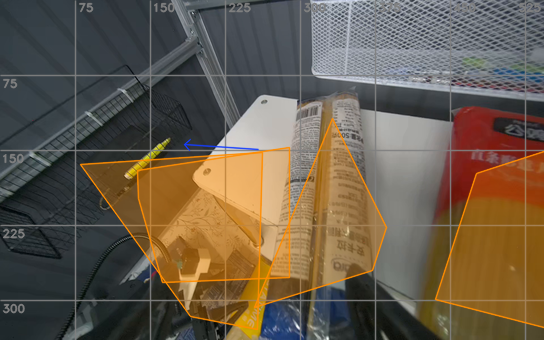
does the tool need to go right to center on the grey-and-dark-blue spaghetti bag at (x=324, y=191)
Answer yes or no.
yes
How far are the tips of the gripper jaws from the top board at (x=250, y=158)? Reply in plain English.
Distance is 19.1 cm.
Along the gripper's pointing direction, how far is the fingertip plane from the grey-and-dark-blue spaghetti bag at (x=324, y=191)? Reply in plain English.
I'd say 9.4 cm.
